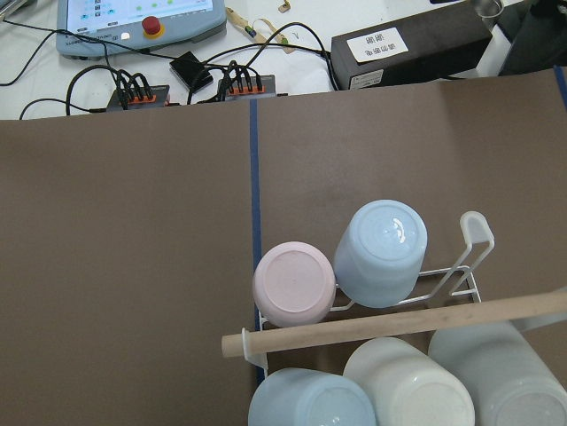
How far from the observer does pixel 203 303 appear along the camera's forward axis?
45.0cm

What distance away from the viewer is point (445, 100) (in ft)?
1.73

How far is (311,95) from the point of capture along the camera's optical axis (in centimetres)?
54.4

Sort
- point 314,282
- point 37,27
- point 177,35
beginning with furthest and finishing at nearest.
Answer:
1. point 37,27
2. point 177,35
3. point 314,282

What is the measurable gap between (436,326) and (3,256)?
0.48 meters

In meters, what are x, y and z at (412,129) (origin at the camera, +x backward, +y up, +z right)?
(-0.516, 0.104, 0.161)

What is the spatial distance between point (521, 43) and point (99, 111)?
0.67 metres

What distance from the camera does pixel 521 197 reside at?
475 mm

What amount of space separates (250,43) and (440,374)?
62.5 centimetres

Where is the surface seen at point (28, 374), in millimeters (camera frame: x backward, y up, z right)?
(-431, -173, -271)

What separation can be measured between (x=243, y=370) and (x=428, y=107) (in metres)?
0.39

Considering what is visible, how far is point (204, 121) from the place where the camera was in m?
0.54

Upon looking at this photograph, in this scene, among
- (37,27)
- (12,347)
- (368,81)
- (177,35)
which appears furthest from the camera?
(37,27)

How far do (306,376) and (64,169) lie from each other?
0.42 metres

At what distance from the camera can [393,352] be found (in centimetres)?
30.4

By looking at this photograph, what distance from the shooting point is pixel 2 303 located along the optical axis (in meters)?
0.46

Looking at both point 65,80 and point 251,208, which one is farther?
point 65,80

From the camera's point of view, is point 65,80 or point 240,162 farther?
point 65,80

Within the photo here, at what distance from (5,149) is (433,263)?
1.829 ft

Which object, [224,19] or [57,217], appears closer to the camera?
[57,217]

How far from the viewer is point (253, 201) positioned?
19.35 inches

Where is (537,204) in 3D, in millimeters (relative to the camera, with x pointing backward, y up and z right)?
(-470, 8, 291)

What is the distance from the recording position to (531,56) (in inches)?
24.67
